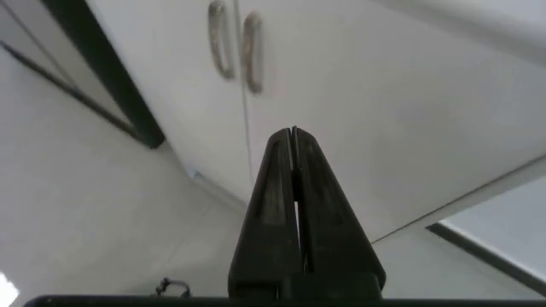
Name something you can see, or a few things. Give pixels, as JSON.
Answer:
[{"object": "handles", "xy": [217, 37]}]

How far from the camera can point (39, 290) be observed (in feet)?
2.69

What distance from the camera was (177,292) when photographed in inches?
32.12

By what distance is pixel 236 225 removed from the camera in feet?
2.86

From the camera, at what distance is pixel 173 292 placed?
818 millimetres
